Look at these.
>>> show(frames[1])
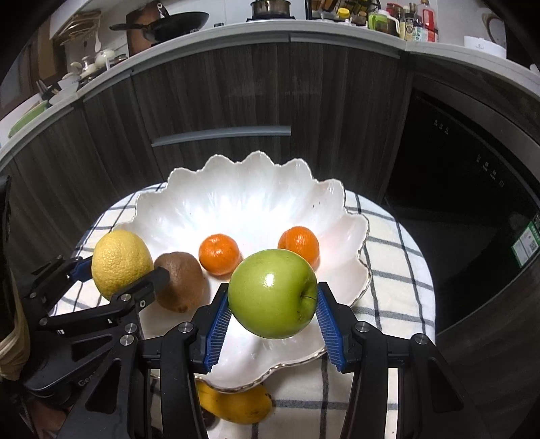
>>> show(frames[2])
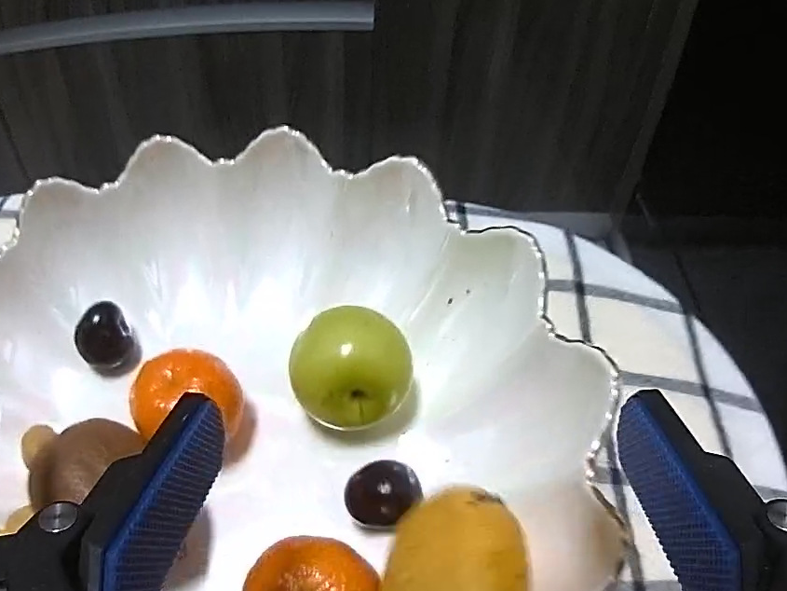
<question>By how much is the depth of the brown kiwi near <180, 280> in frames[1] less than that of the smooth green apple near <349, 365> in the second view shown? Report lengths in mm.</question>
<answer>27 mm</answer>
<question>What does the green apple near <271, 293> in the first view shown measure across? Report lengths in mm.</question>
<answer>roughly 45 mm</answer>
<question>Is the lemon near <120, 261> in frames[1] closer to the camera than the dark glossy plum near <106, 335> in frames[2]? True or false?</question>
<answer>true</answer>
